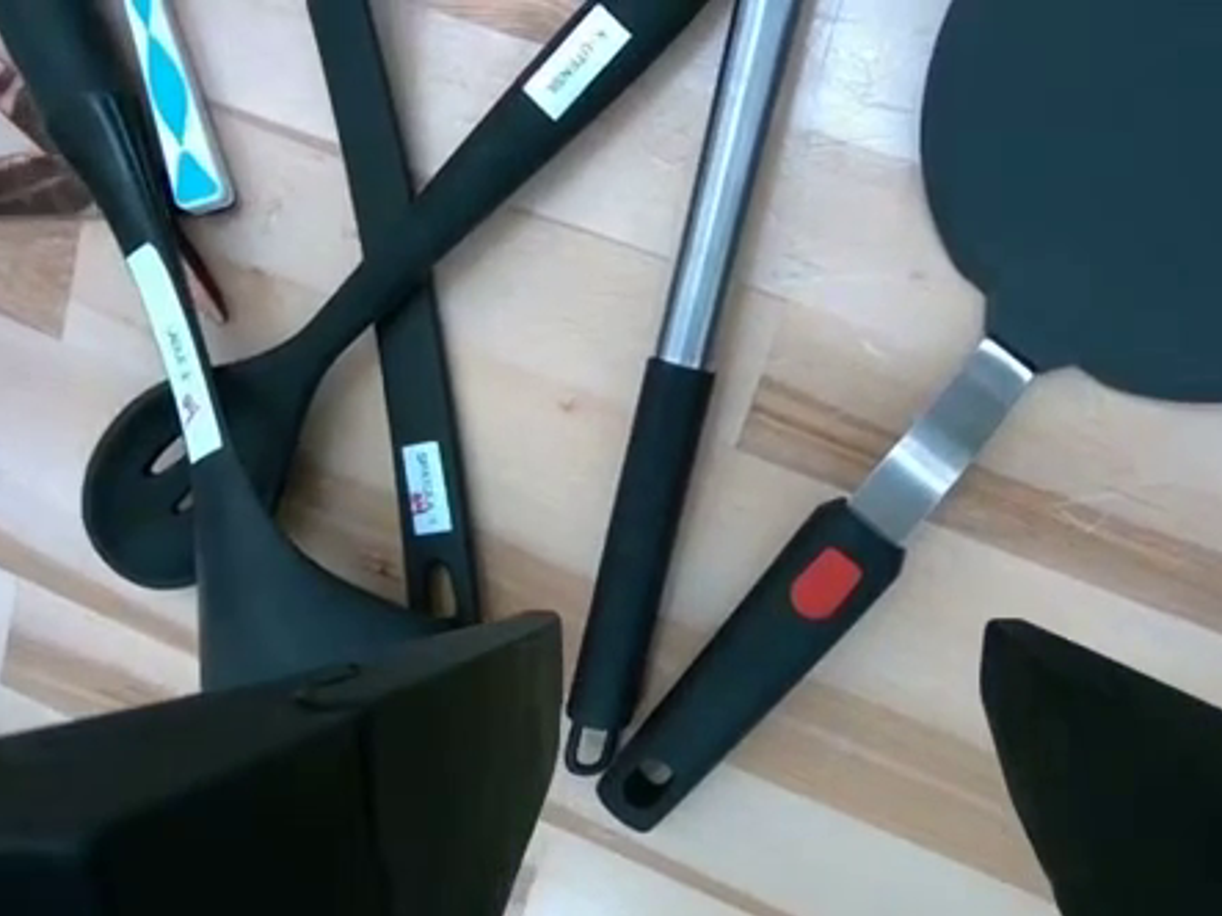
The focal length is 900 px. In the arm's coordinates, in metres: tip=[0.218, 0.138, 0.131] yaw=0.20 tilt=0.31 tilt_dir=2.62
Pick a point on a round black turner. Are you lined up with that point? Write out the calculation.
Round black turner: pixel (1217, 166)
Going straight down, the gripper lands at: (856, 501)
Error right in the picture ≈ 0.082 m
Error up in the picture ≈ 0.081 m
Picture right, in the arm's axes = (cos(yaw), sin(yaw)) = (cos(0.20), sin(0.20)) = (0.980, 0.199)
Picture up, in the arm's axes = (-sin(yaw), cos(yaw)) = (-0.199, 0.980)
Move = error right × picture right + error up × picture up = 0.082 × (0.980, 0.199) + 0.081 × (-0.199, 0.980) = (0.064, 0.096) m
New position = tip + move = (0.218, 0.138) + (0.064, 0.096) = (0.282, 0.234) m
Distance to move = √(0.064² + 0.096²) = 0.115 m
Lined up (within 0.02 m)? 0.115 ≥ 0.02, so no
